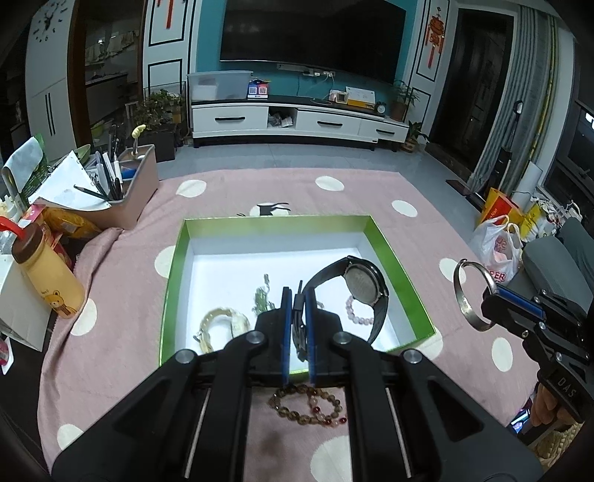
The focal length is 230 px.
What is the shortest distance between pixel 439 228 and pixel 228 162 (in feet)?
4.615

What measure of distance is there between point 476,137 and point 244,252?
3094mm

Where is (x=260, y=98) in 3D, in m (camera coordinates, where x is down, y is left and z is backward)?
(-1.088, 0.293, -1.561)

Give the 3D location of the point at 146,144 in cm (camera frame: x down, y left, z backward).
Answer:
(-66.5, 109.8, -130.3)

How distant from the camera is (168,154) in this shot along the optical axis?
1.430 m

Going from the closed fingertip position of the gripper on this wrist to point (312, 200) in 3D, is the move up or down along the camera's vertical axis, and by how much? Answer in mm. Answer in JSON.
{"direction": "up", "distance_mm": 109}

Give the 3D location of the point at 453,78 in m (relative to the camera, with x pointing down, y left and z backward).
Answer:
(-1.894, -1.887, -1.770)

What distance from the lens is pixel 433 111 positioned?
7.021 ft

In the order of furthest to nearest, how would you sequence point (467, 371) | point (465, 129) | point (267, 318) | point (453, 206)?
point (465, 129), point (453, 206), point (467, 371), point (267, 318)

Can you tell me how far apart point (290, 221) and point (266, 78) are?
1.914 metres

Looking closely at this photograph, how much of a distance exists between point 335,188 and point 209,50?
1811 millimetres

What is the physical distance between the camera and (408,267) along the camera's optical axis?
369 millimetres

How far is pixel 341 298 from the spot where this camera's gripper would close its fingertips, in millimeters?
195

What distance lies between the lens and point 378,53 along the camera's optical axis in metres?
1.556

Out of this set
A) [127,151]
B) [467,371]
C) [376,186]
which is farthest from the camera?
[376,186]

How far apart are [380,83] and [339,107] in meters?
0.662

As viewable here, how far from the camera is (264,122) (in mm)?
1642

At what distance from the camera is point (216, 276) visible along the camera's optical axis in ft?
0.999

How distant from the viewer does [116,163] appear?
31.1cm

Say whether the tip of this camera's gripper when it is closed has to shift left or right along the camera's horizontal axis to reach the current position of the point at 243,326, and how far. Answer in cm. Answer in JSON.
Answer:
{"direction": "left", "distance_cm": 5.5}

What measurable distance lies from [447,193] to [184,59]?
2535mm

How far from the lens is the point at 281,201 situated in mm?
464

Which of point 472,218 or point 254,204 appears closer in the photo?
point 254,204

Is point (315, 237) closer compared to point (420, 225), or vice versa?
point (315, 237)

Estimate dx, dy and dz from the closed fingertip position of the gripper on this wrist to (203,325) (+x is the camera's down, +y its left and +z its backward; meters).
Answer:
(0.067, 0.105, -0.097)

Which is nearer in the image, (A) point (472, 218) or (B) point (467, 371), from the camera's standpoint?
(B) point (467, 371)

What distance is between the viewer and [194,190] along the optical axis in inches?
17.72
